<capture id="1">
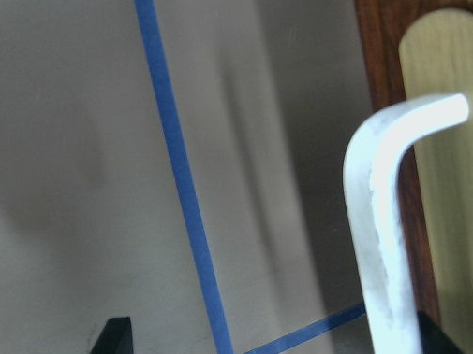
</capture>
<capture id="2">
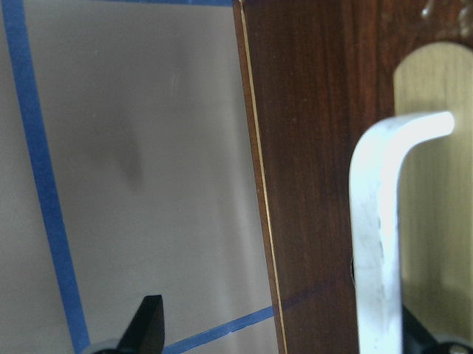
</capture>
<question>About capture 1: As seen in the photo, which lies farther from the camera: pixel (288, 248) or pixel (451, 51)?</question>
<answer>Pixel (288, 248).</answer>
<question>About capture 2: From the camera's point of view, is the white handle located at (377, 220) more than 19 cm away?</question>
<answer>No.</answer>
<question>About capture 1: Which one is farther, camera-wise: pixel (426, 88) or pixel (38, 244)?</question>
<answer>Pixel (38, 244).</answer>
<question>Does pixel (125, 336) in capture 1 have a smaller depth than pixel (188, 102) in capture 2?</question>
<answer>Yes.</answer>
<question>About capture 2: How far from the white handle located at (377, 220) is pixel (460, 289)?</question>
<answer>4.3 cm.</answer>
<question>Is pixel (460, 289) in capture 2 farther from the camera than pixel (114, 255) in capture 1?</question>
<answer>No.</answer>
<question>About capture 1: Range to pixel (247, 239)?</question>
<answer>26.3 cm.</answer>
